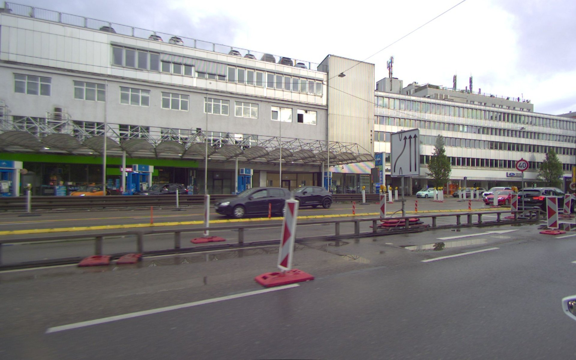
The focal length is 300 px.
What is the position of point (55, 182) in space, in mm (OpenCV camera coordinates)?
(-22947, 4, 28922)

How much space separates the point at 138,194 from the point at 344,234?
1657 cm

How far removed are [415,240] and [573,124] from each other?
96682 mm

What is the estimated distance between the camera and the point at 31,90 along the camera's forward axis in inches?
1262

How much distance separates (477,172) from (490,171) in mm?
3607

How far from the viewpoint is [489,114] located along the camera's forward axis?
65.2 metres

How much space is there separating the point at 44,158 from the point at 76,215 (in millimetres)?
20244

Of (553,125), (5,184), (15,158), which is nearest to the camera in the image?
(5,184)

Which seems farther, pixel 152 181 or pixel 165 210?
pixel 152 181

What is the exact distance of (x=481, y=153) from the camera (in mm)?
58802

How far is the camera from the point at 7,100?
27.5 metres

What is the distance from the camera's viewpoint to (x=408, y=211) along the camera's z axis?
1791cm

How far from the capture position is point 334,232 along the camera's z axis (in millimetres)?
8782

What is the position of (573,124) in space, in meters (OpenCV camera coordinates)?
(71.56, -13.94, 74.71)

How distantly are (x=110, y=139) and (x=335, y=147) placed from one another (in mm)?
24354

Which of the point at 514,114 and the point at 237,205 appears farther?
the point at 514,114

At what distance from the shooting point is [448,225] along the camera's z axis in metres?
11.2

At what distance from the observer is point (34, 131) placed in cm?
2490

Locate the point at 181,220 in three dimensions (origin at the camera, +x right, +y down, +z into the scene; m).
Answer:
(-4.43, 1.51, 11.97)

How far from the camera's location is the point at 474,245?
7.45 m

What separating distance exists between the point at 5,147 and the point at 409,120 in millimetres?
59801

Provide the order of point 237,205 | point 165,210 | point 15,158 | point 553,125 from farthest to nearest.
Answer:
point 553,125
point 15,158
point 165,210
point 237,205
